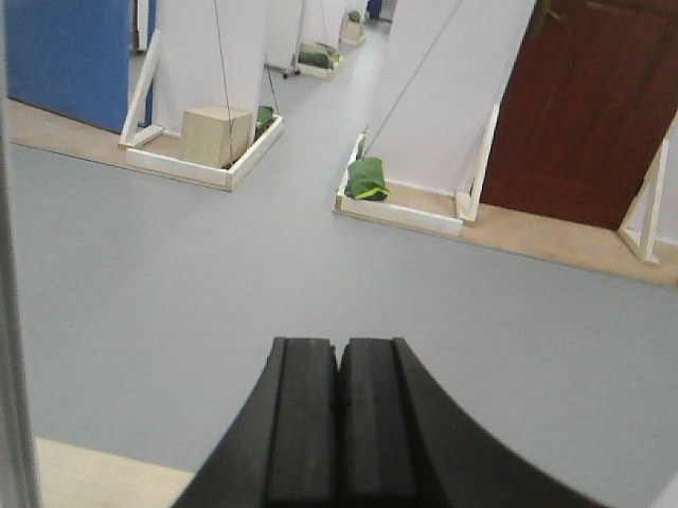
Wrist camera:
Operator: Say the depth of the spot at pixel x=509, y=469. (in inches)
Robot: About 2.9 inches from the camera.
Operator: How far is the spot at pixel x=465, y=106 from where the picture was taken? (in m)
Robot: Its depth is about 2.826 meters.
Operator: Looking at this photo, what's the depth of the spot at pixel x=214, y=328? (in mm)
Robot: About 1655 millimeters.
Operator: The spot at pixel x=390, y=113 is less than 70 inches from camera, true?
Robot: no
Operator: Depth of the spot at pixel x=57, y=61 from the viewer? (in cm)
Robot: About 289.4 centimeters.
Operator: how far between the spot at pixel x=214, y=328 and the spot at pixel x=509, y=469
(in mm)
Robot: Best guess: 1656 millimeters.
